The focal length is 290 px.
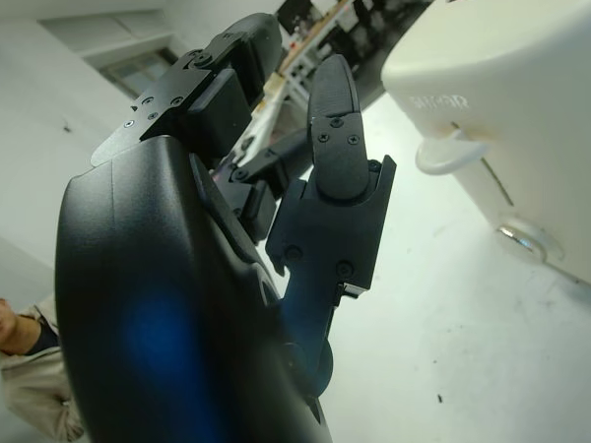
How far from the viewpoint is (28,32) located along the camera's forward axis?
220.7 cm

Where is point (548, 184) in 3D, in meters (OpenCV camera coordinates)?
(0.115, -0.017, 0.137)

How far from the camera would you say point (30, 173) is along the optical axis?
6.003 ft

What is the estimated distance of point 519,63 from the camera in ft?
0.323

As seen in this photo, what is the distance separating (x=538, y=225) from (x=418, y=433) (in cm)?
15.9

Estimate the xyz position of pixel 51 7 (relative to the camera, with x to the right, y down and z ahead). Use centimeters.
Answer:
(-218.2, -192.0, 240.4)

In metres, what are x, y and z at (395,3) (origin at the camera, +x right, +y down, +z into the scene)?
(1.049, -2.291, 3.056)

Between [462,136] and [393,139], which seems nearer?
[462,136]

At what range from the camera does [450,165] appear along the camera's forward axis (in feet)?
0.459

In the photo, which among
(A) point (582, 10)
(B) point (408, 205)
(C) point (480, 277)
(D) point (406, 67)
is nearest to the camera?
(A) point (582, 10)

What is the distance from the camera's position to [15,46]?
2.078m

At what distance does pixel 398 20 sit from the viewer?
3.121 metres

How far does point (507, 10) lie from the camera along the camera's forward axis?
0.109 metres

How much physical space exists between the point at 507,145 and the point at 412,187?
0.248m

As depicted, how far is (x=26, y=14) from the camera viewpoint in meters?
2.241

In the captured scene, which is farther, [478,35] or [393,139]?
[393,139]

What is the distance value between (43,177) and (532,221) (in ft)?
8.335

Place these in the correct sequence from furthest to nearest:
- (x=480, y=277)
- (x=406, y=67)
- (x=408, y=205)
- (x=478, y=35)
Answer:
1. (x=408, y=205)
2. (x=480, y=277)
3. (x=406, y=67)
4. (x=478, y=35)

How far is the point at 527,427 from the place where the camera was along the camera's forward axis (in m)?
0.170

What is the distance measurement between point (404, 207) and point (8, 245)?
2184mm

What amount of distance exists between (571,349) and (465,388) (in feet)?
0.220

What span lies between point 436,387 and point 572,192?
6.35 inches

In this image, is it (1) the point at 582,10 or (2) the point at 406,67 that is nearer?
(1) the point at 582,10
